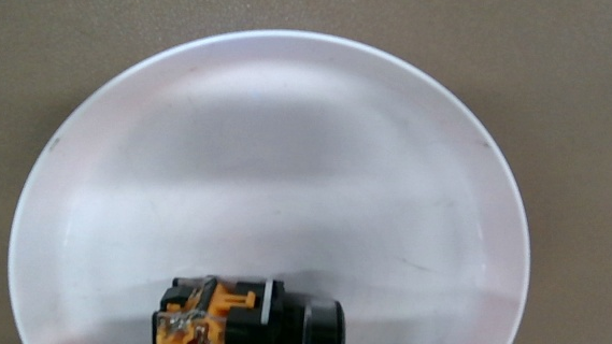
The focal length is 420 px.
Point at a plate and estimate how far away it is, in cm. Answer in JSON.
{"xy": [268, 159], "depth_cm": 15.1}
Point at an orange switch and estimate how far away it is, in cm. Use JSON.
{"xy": [245, 337], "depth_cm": 13.9}
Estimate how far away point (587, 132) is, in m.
0.160
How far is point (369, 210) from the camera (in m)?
0.160
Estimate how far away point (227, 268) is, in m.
0.162
